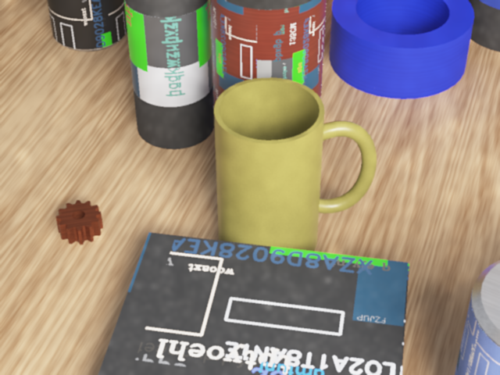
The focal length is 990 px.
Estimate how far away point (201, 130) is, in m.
0.75
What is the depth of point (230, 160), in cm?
59.8
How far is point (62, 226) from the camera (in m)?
0.67
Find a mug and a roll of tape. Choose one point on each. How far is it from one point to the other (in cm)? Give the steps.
Mug: at (279, 170), depth ≈ 59.1 cm
Roll of tape: at (400, 55), depth ≈ 76.7 cm
Difference in the image plane ≈ 13.5 cm
Depth difference = 76.7 - 59.1 = 17.6 cm
Straight-line distance = sqrt(difference in the image plane^2 + depth difference^2) = sqrt(13.5^2 + 17.6^2) = 22.2 cm
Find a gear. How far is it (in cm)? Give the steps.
Location: (80, 222)
Edges: (57, 226), (102, 218)
Size in pixels = sqrt((102 - 57)^2 + (226 - 218)^2) = 46 px
Physical size ≈ 3.0 cm
Distance = focal length * physical size / size in pixels = 990 * 3.0 / 46 = 64.6 cm
